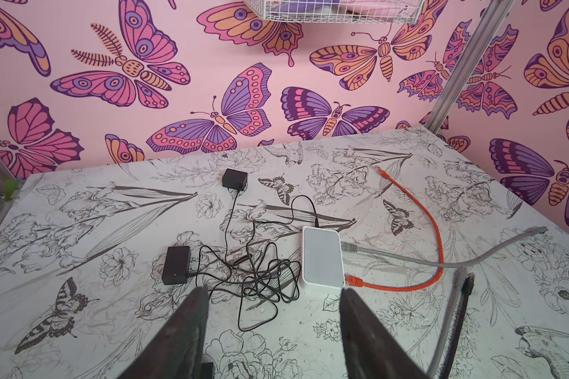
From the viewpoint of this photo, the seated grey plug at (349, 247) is 18 inches away.
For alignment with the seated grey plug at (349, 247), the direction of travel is right.
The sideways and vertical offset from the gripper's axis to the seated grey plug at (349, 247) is 6 inches right and 10 inches down.
